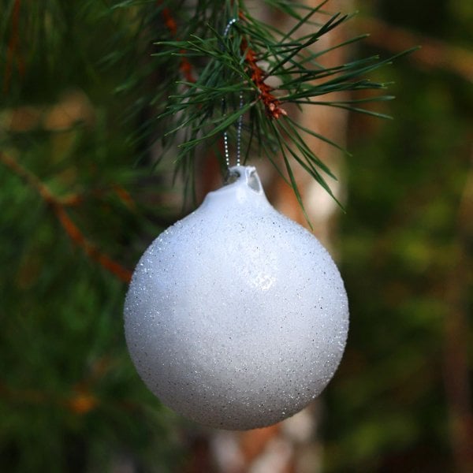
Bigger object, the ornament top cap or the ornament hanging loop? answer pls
the ornament hanging loop
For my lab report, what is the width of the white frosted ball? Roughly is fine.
roughly 7 cm
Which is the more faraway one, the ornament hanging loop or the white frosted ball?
the ornament hanging loop
